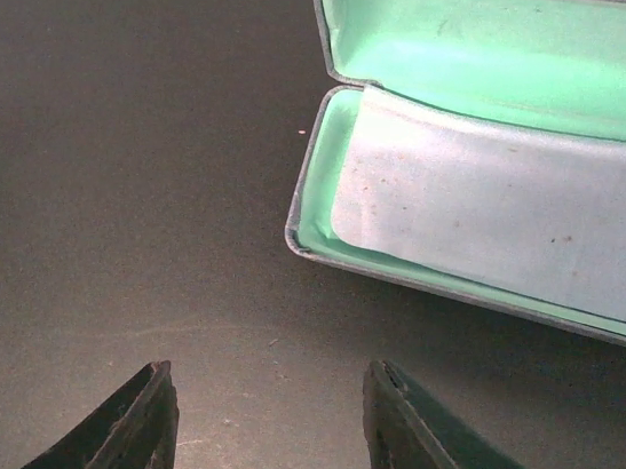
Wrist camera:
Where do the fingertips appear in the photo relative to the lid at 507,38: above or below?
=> Below
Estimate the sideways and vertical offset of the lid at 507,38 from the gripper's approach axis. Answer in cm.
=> Right by 6.3 cm, up by 6.6 cm
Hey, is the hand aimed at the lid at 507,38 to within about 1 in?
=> No
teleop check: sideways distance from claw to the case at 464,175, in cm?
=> Right by 7.1 cm
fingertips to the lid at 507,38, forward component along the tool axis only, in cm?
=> 5.9 cm
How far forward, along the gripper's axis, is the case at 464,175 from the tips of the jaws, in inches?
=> 3.4 in
